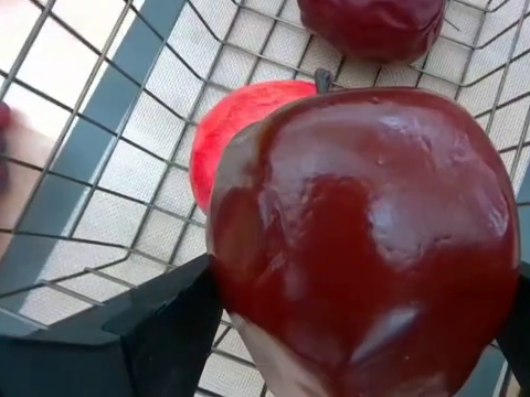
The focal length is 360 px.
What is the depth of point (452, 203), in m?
0.068
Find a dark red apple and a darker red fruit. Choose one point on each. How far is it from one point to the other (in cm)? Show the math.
Dark red apple: at (362, 222), depth ≈ 6.4 cm
Darker red fruit: at (384, 31), depth ≈ 18.0 cm
Gap across the image ≈ 9.4 cm
Depth gap = 18.0 - 6.4 = 11.6 cm
Straight-line distance = sqrt(gap across the image^2 + depth gap^2) = sqrt(9.4^2 + 11.6^2) = 14.9 cm
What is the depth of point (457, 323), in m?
0.070
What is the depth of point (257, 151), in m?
0.072
